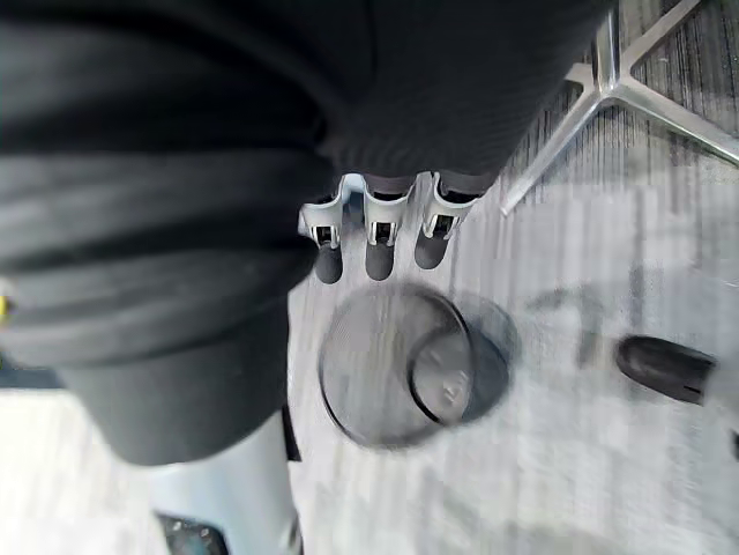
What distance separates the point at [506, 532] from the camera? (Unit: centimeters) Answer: 52.2
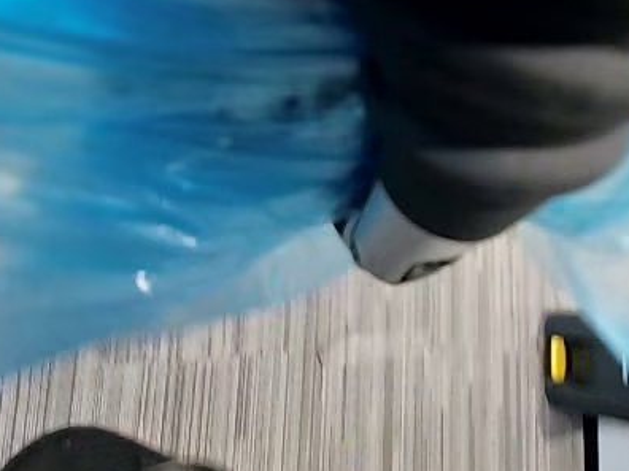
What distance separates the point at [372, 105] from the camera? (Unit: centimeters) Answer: 7.6
